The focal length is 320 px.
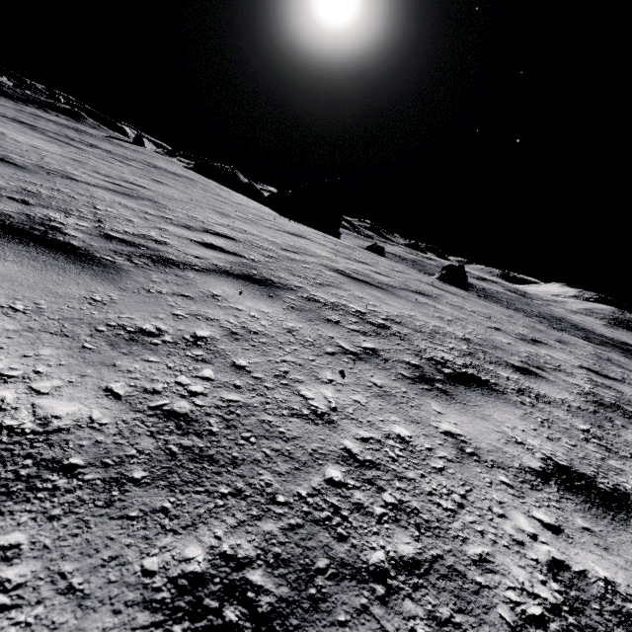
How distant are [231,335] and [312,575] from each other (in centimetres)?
138

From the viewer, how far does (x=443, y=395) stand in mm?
2172

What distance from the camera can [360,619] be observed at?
0.78 meters

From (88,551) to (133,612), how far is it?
0.18m

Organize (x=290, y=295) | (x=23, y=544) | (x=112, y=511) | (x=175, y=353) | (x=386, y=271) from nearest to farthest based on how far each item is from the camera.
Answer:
(x=23, y=544) → (x=112, y=511) → (x=175, y=353) → (x=290, y=295) → (x=386, y=271)

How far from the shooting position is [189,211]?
6320mm

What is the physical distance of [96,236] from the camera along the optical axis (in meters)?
2.92

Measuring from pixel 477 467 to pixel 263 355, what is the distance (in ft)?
4.11

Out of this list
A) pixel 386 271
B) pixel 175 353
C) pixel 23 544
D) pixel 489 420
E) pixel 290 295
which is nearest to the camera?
pixel 23 544

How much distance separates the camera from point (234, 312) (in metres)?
2.33

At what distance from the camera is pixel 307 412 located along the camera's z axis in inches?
58.9

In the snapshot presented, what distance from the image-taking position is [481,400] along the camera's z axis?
2.30 metres

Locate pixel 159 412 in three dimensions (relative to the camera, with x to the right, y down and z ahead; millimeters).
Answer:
(-590, 363, 1190)

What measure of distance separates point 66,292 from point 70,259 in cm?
62

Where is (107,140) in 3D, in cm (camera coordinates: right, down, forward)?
(-1859, -1560, 2812)

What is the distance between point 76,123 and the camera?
35406mm

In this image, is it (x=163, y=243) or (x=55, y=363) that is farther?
(x=163, y=243)

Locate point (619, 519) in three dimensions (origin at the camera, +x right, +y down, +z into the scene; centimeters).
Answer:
(145, 97, 151)

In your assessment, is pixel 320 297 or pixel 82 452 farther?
pixel 320 297

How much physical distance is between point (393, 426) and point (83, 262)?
237cm

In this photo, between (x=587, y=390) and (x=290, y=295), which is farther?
(x=587, y=390)

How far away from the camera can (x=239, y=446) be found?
1.16 m

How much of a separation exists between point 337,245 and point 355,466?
9549mm
